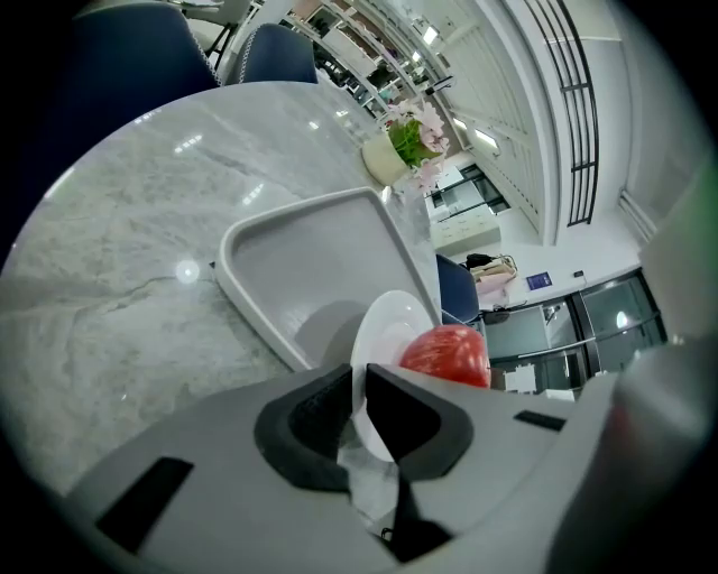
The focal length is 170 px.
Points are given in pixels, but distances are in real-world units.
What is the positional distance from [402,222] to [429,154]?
17.2 centimetres

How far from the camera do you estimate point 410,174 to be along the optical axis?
34.6cm

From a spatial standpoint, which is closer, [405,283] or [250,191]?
[250,191]

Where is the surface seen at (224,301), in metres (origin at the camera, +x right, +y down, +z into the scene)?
(-0.097, 0.011, 0.106)

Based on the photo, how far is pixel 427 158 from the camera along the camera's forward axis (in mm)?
296

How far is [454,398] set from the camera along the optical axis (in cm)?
6.3

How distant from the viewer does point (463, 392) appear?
0.217 feet

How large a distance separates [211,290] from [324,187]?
0.640 feet

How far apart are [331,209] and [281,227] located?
0.080m

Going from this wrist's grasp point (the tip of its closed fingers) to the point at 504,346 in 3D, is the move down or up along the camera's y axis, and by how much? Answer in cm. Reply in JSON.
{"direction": "down", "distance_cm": 106.2}

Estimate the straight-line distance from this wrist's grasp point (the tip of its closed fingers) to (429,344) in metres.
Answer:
0.055

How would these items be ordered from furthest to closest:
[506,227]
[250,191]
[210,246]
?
[506,227] → [250,191] → [210,246]

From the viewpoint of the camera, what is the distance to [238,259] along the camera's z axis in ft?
0.355

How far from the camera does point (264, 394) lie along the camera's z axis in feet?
0.220

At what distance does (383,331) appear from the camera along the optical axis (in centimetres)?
13.8

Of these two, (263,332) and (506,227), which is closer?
(263,332)

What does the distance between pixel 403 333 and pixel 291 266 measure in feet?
0.390

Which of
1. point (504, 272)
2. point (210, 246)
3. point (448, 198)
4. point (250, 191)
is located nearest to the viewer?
point (210, 246)

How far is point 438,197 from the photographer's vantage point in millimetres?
4470

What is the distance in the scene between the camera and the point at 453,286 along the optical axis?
0.779m

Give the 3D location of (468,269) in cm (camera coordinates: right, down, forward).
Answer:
(208.1, -30.7, 285.6)

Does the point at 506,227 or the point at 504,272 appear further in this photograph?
the point at 506,227

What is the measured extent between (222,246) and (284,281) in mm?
57

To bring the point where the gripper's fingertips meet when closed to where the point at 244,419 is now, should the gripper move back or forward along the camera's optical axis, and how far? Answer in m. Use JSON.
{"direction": "back", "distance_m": 0.062}

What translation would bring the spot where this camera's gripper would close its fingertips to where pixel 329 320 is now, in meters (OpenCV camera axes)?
(-0.035, -0.020, 0.050)

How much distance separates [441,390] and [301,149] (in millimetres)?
307

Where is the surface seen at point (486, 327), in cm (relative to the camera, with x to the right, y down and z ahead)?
(251.8, 82.3, 281.2)
